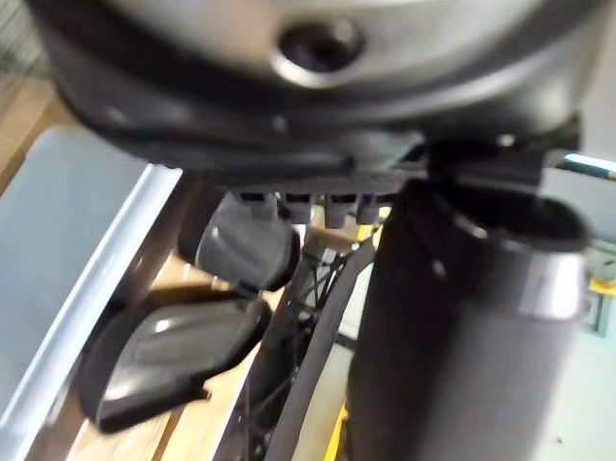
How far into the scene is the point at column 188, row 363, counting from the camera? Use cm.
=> 43.9 cm
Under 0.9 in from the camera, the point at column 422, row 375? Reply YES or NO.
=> NO
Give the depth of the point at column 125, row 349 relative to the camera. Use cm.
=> 32.4 cm
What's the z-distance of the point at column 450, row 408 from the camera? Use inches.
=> 1.9 in
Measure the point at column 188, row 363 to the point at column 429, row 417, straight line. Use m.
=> 0.470 m
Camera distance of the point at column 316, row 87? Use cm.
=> 4.8 cm
